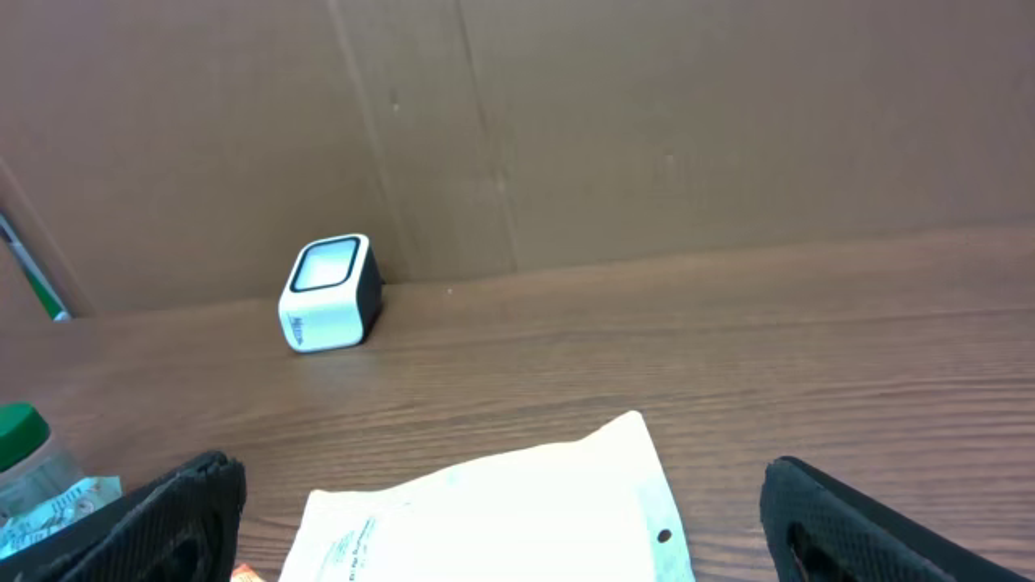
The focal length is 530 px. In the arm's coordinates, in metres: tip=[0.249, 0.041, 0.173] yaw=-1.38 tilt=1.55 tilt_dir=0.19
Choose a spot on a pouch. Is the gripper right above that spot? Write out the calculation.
Pouch: at (503, 510)
Spot straight below the gripper: below the image
Offset right in the image ≈ -0.037 m
Offset up in the image ≈ 0.135 m
Image right, in the arm's axes = (cos(yaw), sin(yaw)) = (cos(-1.38), sin(-1.38)) = (0.190, -0.982)
Image up, in the arm's axes = (-sin(yaw), cos(yaw)) = (0.982, 0.190)
Move = offset right × image right + offset up × image up = -0.037 × (0.190, -0.982) + 0.135 × (0.982, 0.190) = (0.126, 0.062) m
Goal = tip + move = (0.249, 0.041) + (0.126, 0.062) = (0.375, 0.103) m
Length of the move = √(0.126² + 0.062²) = 0.140 m
Lined up (within 0.02 m)? 0.140 ≥ 0.02, so no
